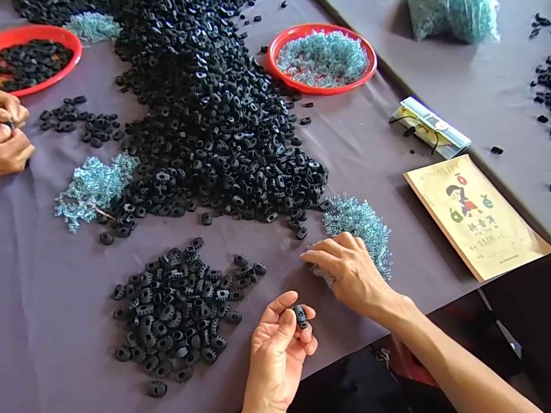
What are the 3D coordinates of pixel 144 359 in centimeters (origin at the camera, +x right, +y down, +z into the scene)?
(-17.4, 20.3, 34.2)

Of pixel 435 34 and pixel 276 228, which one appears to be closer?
pixel 276 228

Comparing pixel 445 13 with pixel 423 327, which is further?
pixel 445 13

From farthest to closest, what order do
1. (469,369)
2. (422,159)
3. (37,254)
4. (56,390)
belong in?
(422,159) > (37,254) > (56,390) > (469,369)

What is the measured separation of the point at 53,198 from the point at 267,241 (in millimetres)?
393

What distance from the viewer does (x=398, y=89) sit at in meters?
0.605

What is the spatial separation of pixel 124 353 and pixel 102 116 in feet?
1.545

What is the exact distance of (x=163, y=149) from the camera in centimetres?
49.4

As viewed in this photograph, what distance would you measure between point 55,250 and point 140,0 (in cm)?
68.1

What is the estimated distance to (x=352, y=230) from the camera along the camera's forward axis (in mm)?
430

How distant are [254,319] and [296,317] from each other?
7.8 cm

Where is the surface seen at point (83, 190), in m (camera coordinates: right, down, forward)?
(-0.341, -0.028, 0.460)

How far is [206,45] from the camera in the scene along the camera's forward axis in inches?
21.62

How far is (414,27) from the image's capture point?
2.275ft

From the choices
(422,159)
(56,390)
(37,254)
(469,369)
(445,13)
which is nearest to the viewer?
(469,369)

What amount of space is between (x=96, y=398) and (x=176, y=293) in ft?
0.510

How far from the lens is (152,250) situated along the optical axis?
0.421 m

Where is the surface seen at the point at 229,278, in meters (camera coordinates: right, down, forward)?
(-0.070, 0.110, 0.392)

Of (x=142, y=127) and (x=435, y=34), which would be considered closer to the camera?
(x=142, y=127)

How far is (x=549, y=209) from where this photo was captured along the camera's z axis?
45.1 centimetres

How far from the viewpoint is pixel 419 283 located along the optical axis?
0.405m

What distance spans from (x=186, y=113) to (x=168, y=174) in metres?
0.131

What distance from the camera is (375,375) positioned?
45.6 cm
